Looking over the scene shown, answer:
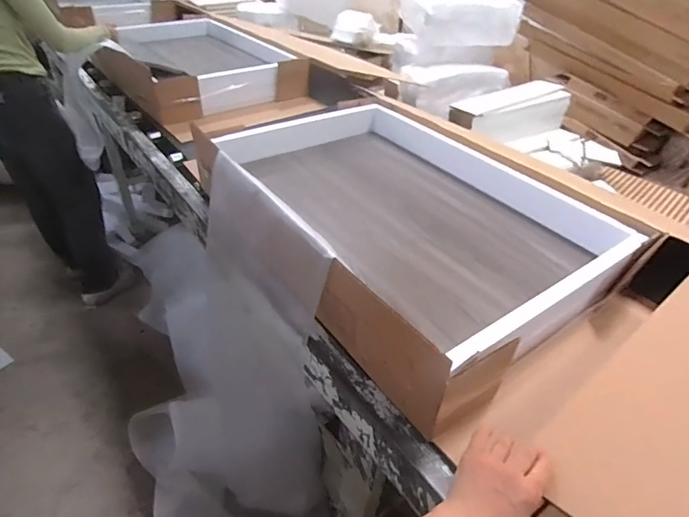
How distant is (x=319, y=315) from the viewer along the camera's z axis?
788mm

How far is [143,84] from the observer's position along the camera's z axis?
56.13 inches

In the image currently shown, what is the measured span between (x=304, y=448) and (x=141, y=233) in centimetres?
145.4

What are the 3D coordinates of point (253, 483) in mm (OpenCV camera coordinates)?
(-265, 651, 1225)

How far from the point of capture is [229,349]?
131.0 cm

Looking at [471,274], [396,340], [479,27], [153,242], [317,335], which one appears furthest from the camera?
[479,27]

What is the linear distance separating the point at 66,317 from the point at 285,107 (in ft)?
3.986

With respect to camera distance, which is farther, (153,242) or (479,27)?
(479,27)

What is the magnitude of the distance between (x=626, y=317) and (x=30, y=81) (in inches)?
73.62

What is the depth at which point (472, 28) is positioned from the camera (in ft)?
8.035

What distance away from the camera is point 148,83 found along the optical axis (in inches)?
55.21

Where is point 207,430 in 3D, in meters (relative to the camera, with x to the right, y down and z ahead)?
(-0.407, 0.509, 1.246)

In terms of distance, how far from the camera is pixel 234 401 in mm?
1283

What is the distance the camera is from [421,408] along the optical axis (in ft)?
2.084

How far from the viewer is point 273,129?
1195 millimetres

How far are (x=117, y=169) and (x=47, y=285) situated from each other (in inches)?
22.93

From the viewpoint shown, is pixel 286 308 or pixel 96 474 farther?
pixel 96 474

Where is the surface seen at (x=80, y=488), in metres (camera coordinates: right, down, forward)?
(-0.780, 0.682, 1.227)

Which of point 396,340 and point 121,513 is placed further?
point 121,513

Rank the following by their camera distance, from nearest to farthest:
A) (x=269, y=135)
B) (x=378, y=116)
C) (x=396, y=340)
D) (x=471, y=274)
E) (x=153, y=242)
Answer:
(x=396, y=340), (x=471, y=274), (x=269, y=135), (x=378, y=116), (x=153, y=242)

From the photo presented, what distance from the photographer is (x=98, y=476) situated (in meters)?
1.246

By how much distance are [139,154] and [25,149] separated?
0.441 m

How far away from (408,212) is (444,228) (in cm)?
9.4
